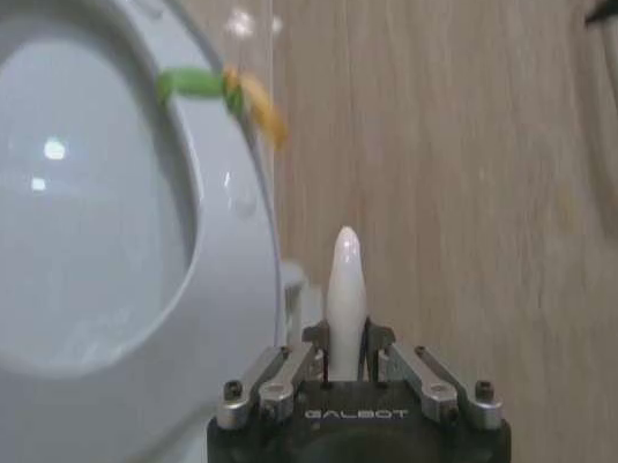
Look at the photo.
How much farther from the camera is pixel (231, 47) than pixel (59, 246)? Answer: Around 54.8 centimetres
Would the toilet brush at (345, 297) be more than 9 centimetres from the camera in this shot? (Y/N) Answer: Y
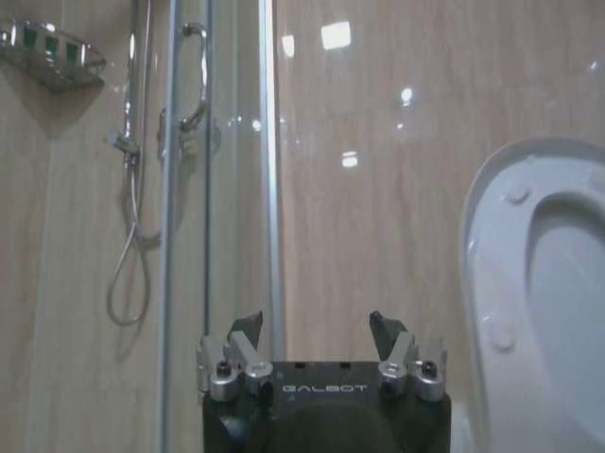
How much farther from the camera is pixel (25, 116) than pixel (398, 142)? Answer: Around 16.0 centimetres
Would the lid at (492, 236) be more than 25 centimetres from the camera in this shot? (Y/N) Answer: Y
